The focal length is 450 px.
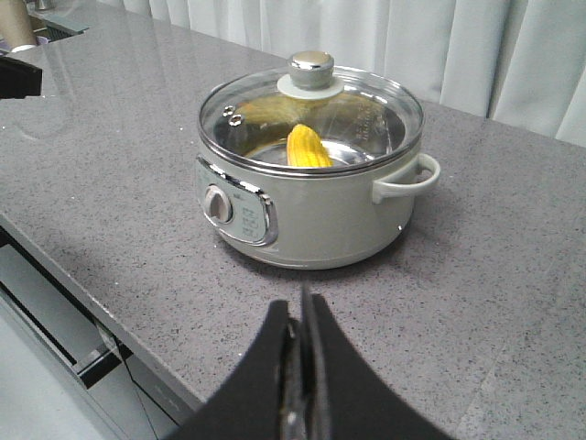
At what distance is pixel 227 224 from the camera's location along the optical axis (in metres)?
0.447

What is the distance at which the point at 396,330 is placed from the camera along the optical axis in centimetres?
42.3

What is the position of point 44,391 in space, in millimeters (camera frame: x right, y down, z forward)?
(-664, 492, 1228)

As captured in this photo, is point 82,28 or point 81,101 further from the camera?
point 82,28

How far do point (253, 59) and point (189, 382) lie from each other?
76.6cm

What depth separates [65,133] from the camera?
734 millimetres

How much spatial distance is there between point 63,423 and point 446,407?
3.700 ft

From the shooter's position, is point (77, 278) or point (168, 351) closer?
point (168, 351)

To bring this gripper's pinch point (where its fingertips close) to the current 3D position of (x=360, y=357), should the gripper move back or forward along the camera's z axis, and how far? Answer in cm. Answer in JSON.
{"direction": "back", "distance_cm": 3.2}

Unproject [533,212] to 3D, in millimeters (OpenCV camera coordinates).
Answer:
(300, 4, 560)

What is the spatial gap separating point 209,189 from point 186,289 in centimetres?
10.8

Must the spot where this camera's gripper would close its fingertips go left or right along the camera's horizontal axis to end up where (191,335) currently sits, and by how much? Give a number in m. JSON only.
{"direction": "left", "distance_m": 0.095}

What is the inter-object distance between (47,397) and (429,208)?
1.161 meters

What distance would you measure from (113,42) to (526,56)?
890 mm

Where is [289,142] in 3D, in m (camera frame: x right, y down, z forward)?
(0.000, -0.080, 0.544)

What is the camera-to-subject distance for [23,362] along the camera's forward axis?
1.297m

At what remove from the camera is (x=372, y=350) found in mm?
407

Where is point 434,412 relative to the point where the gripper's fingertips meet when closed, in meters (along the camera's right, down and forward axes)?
(0.112, 0.130, 0.245)

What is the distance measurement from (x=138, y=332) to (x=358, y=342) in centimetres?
20.6

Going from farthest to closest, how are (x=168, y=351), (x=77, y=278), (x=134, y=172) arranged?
(x=134, y=172) > (x=77, y=278) > (x=168, y=351)

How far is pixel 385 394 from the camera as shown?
7.2 centimetres

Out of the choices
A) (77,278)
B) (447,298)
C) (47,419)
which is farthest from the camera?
(47,419)

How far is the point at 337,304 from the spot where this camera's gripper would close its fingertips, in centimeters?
34.0

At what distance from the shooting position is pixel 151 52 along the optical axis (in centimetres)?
102.8

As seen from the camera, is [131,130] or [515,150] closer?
[515,150]

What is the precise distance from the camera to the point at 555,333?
41.9cm

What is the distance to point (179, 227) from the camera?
0.546 metres
